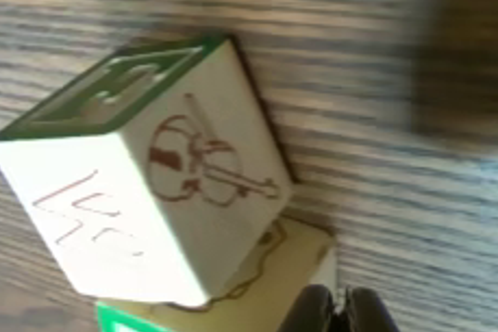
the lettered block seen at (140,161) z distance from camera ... 3.7 inches.
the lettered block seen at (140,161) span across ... 1.5 inches.
